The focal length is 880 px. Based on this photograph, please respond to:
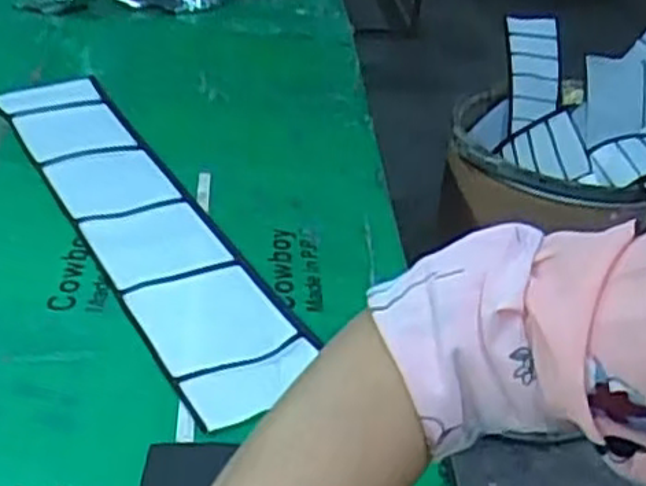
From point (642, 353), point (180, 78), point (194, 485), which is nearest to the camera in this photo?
point (642, 353)

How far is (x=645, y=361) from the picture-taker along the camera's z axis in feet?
0.860

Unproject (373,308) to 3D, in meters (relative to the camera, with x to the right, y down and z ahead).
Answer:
(0.019, 0.024, 0.321)

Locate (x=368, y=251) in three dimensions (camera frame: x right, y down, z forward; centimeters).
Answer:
(3.6, 0.7, 69.8)

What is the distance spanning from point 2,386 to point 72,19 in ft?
2.000

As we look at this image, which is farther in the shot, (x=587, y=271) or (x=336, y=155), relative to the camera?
(x=336, y=155)

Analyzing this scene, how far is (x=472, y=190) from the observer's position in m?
1.305

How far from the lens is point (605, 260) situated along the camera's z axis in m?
0.284

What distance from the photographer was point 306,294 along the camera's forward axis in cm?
63.5

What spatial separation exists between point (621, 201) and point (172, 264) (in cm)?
77.1

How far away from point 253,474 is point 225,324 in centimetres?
29.7

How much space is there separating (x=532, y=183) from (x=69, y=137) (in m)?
0.663

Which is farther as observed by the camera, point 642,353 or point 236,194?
point 236,194

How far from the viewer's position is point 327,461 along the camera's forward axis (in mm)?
283

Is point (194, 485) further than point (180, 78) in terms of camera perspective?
No

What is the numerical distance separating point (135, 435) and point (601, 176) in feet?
2.874

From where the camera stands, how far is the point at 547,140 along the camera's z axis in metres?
1.190

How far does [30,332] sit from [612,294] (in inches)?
16.45

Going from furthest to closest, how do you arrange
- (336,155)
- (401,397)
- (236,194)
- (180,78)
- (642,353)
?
(180,78) → (336,155) → (236,194) → (401,397) → (642,353)

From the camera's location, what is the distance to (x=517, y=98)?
1.480 meters

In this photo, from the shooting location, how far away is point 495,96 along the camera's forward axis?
150.8cm

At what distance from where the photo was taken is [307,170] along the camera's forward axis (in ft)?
2.577

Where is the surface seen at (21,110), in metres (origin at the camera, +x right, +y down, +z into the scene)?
(-0.279, -0.122, 0.821)
